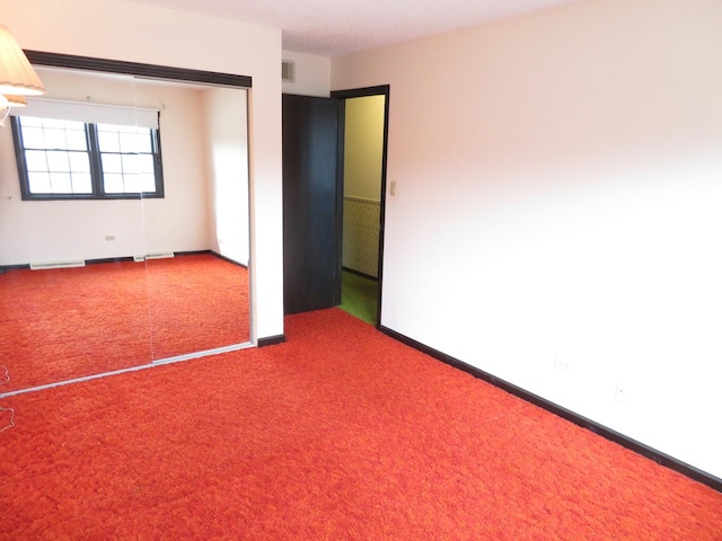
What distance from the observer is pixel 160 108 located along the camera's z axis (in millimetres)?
3281

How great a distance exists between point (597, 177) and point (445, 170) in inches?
46.3

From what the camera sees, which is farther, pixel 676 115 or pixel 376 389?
pixel 376 389

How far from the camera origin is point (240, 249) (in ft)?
12.5

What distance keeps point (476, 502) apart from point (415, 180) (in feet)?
8.03

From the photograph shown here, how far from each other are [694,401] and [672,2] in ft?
6.42

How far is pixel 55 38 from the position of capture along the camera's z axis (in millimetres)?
2754

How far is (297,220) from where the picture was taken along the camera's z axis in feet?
14.9

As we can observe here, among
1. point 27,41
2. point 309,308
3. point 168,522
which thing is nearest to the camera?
point 168,522

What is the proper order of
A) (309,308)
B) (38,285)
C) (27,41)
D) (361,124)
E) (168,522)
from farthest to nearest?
(361,124) > (309,308) > (38,285) > (27,41) > (168,522)

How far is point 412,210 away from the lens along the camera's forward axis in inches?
152

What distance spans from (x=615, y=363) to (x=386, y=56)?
2946 mm

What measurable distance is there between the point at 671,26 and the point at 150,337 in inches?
151

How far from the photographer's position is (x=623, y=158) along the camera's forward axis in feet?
8.13

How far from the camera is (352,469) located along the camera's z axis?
238 centimetres

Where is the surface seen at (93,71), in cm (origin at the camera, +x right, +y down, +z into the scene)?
(-170, -126, 293)

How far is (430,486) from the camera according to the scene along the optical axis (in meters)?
2.27

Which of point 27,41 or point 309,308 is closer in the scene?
point 27,41

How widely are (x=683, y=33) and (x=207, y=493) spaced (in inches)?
123

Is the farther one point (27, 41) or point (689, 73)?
point (27, 41)

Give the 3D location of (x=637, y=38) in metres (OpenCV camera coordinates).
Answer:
(1.41, -1.18, 2.36)

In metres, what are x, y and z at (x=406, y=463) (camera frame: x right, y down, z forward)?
(0.24, 1.02, 2.44)

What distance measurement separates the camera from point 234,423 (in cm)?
277
